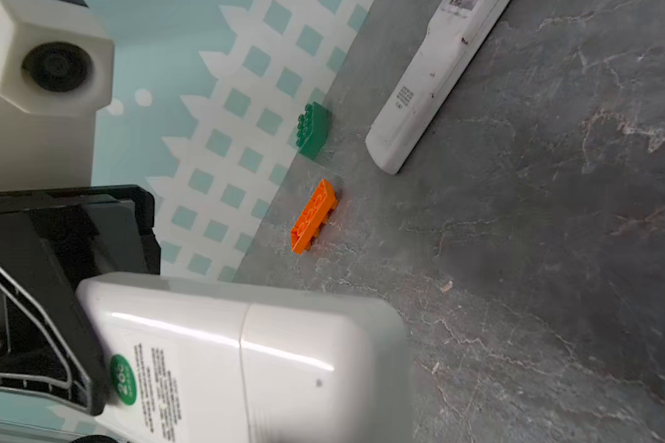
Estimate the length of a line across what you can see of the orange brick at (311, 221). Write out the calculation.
True span ≈ 6.9 cm
Opposite edges: (294, 251), (333, 186)
Span in pixels = √((333 − 294)² + (251 − 186)²) = 76 px
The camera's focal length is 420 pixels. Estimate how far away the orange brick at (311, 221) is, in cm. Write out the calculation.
Distance = focal length × true span / span in pixels = 420 × 6.9 / 76 = 38.1 cm
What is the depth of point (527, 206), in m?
0.196
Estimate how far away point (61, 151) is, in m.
0.179
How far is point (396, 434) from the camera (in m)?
0.089
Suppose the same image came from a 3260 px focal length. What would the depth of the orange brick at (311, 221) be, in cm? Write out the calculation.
Distance = focal length × true span / span in pixels = 3260 × 6.9 / 76 = 296.0 cm
